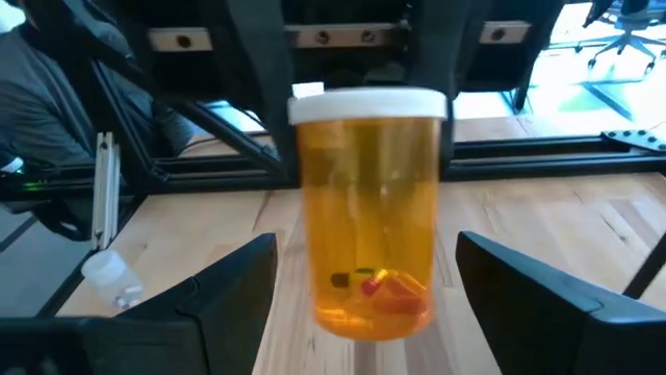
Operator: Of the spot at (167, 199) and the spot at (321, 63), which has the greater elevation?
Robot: The spot at (321, 63).
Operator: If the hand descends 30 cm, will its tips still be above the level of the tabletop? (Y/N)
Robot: N.
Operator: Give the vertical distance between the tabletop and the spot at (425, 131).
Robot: 25.3 cm.
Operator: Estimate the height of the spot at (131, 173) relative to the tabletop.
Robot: 4.3 cm.
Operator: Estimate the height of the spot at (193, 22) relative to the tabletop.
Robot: 27.2 cm.
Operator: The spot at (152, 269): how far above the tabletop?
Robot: 0.0 cm.
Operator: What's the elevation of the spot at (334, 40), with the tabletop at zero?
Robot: 26.0 cm.
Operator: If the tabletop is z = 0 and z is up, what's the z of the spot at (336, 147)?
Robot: 25.1 cm.
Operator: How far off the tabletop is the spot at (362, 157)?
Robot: 24.9 cm.
